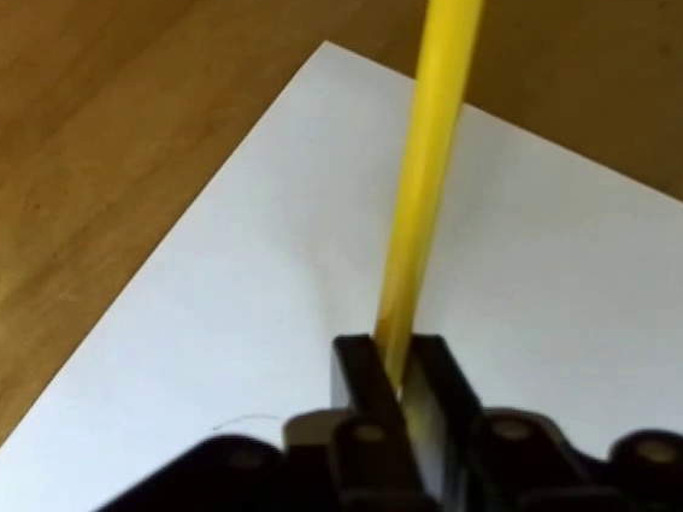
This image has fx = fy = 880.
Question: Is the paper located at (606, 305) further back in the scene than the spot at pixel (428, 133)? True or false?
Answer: true

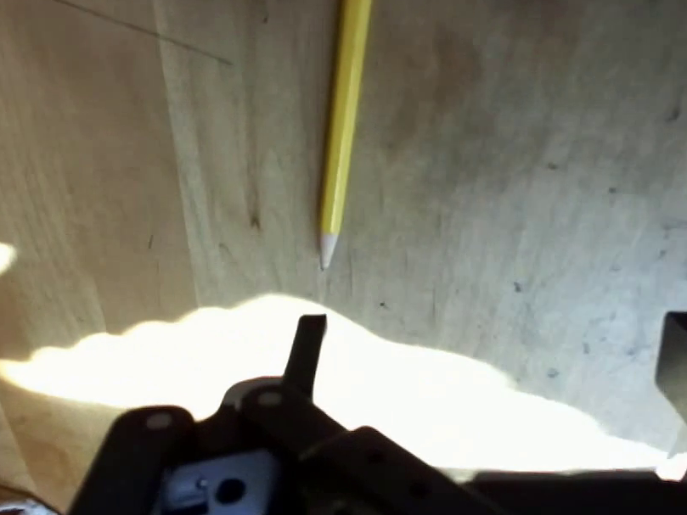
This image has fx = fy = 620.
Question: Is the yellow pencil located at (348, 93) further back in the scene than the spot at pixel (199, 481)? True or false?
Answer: true

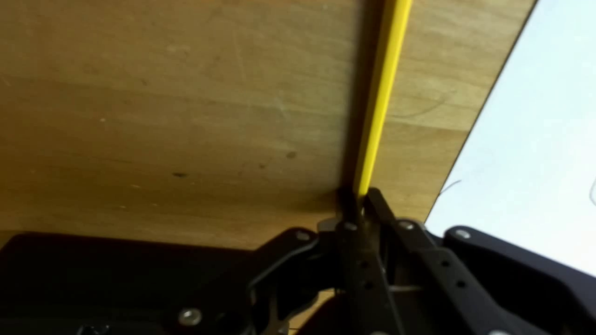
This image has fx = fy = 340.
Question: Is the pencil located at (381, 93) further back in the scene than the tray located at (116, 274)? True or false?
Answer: false

